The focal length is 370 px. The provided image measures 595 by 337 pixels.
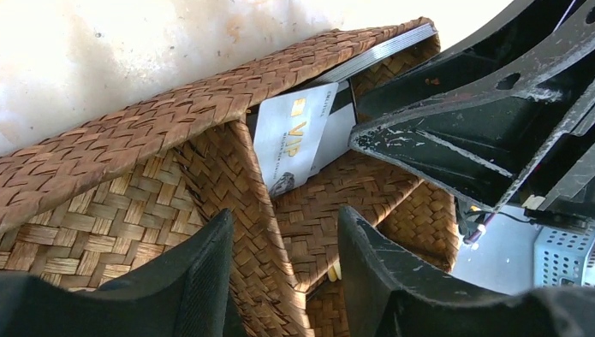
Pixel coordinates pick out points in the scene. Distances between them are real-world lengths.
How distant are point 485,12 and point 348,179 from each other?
32.2 cm

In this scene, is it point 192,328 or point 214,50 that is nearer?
point 192,328

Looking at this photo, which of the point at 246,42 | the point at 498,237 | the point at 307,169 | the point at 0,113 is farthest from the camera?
the point at 498,237

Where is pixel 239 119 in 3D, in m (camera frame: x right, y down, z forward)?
(-0.022, -0.018, 0.137)

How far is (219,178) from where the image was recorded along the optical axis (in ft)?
0.578

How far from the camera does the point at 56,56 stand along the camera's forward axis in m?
0.159

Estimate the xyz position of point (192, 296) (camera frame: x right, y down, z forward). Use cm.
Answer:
(-2.4, 2.9, 8.2)

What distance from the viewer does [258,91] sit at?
14.4 cm

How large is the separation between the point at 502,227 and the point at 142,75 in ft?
1.940

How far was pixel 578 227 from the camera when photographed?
37.2 cm

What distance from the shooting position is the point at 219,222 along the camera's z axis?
12.5 centimetres

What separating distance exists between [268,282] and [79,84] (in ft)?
0.428

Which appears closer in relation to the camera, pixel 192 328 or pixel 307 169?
pixel 192 328

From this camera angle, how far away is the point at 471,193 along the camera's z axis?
7.25 inches

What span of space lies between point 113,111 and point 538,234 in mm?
804

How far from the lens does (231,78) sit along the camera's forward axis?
184mm

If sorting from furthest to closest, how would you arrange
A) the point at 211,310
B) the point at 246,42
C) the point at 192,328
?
the point at 246,42 > the point at 211,310 > the point at 192,328

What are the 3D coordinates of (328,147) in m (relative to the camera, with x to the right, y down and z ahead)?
(0.023, -0.016, 0.282)

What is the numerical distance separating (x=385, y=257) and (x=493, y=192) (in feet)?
0.376

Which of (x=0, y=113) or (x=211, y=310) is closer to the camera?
(x=211, y=310)

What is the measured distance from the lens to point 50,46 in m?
0.157

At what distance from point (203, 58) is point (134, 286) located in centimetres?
16.1

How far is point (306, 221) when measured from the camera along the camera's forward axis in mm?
225
